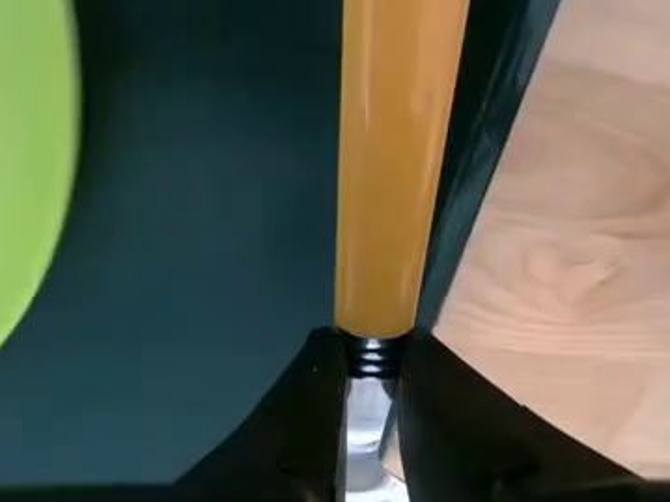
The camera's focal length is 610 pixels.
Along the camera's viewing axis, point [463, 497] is 0.069m out.
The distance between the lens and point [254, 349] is 0.210m.
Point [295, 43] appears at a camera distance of 0.164m.
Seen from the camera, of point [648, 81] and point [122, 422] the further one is point [122, 422].
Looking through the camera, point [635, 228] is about 0.203m away.
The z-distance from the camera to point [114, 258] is 0.192m.
